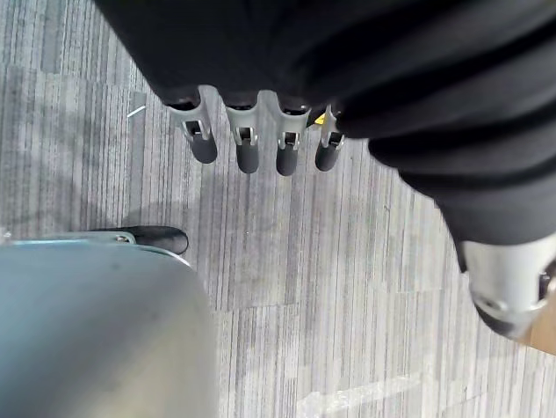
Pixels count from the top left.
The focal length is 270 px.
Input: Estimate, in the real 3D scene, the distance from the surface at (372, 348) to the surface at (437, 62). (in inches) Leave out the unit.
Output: 34.7
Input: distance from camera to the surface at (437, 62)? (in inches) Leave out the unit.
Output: 2.1
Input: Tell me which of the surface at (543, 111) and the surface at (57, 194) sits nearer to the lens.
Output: surface at (543, 111)
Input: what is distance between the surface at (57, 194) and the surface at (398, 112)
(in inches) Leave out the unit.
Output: 25.2
